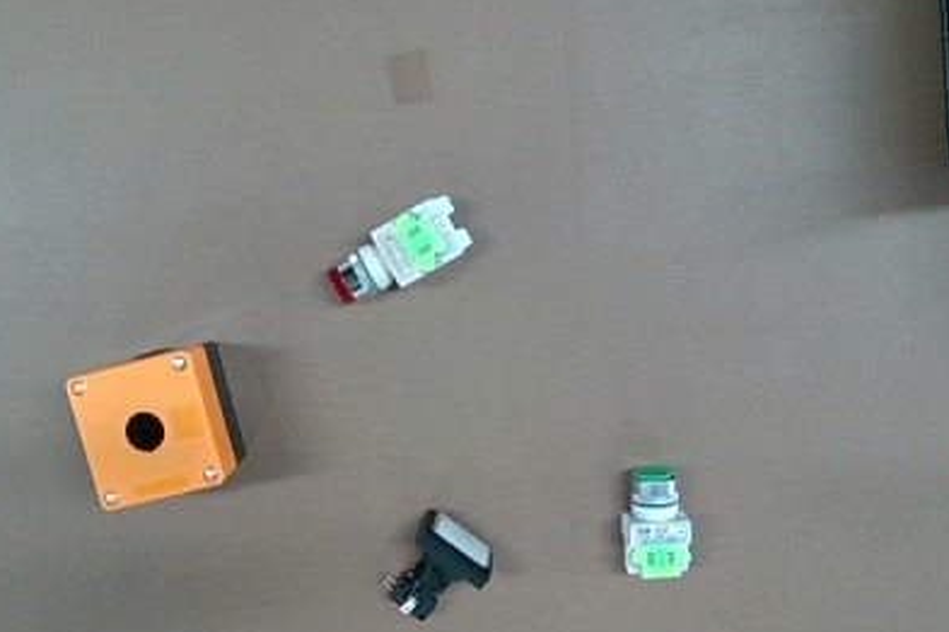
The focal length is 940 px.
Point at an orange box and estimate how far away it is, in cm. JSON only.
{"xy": [158, 425], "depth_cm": 52.5}
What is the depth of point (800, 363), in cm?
57.3
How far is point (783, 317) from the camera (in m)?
0.570
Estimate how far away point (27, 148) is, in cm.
55.4
